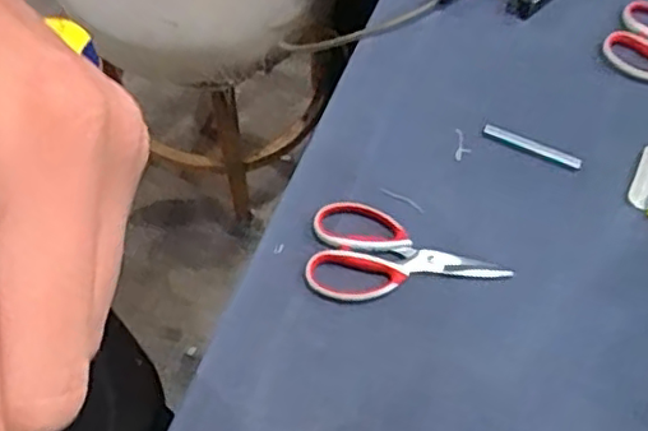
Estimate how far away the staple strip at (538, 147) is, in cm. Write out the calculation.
Opposite edges: (482, 129), (581, 167)
Real span ≈ 11.1 cm
Span in the image = √((581 - 482)² + (167 - 129)²) = 106 px
Focal length ≈ 740 px
Depth = focal length × real span / span in the image = 740 × 11.1 / 106 = 77.5 cm
